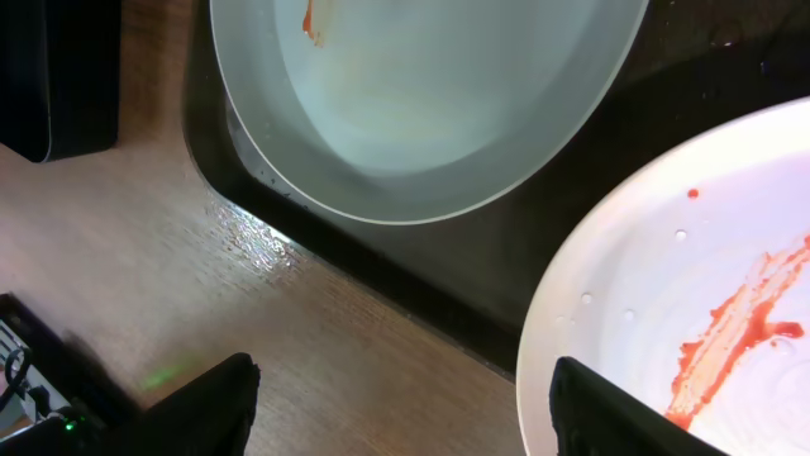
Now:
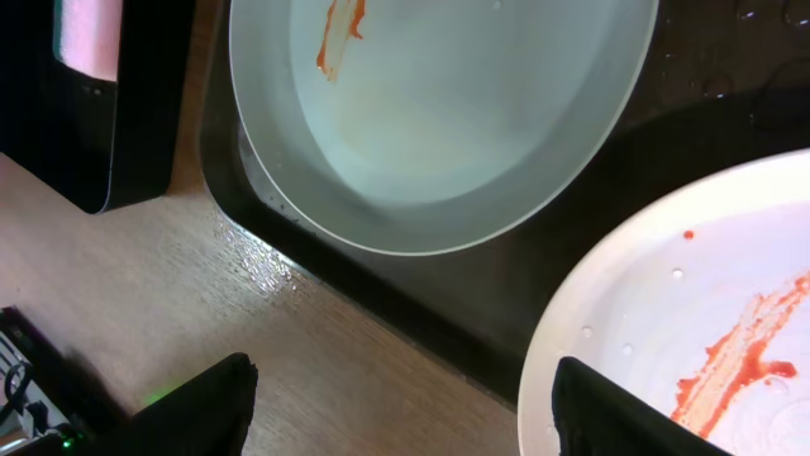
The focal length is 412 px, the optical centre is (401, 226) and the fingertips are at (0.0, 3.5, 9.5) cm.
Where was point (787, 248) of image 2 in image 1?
[796, 204]
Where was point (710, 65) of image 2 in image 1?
[718, 11]
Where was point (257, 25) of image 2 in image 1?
out of view
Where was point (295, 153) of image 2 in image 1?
[284, 125]
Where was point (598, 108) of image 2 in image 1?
[596, 62]
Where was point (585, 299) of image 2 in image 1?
[584, 264]
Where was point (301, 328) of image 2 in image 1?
[297, 305]
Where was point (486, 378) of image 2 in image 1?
[484, 349]
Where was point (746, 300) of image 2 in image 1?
[752, 260]
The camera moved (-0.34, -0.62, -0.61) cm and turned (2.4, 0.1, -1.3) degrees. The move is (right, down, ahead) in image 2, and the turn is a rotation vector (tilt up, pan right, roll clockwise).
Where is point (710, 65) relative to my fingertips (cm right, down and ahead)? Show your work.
Same point in image 1: (718, 11)
Lens distortion: small
Corrected for the turn = (718, 11) rotated by (-2.4, -0.1, 1.3) degrees = (715, 40)
Shift in y = 40 − 65 = -25 px
Pixels from centre = 40 − 226 = -186 px
Depth = (focal length × move down − pixels from centre × move ahead) / shift = (412 × (-0.62) − (-186) × (-0.61)) / (-25) = (-255.44 − 113.46) / (-25) = -368.9 / (-25) = 14.8 cm
Right of the camera ≈ 11.3 cm
Down from the camera ≈ -5.8 cm
Offset = (right, down, depth) − fingertips = (11.3, -5.8, 14.8) − (0.0, 3.5, 9.5) = (11.3, -9.3, 5.3) cm
If I closed now, would that point be between the fingertips? no
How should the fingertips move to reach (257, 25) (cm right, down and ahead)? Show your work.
Same point in image 1: out of view, so can't triangulate
Estimated depth ≈ 21.5 cm
Right of the camera = (x − centre x) × depth / focal length = (257 − 401) × 21.5 / 412 = -7.5 cm
Down from the camera = (y − centre y) × depth / focal length = (25 − 226) × 21.5 / 412 = -10.5 cm
Offset = (right, down, depth) − fingertips = (-7.5, -10.5, 21.5) − (0.0, 3.5, 9.5) = (-7.5, -14.0, 12.0) cm
If I closed now, would that point be between the fingertips? no
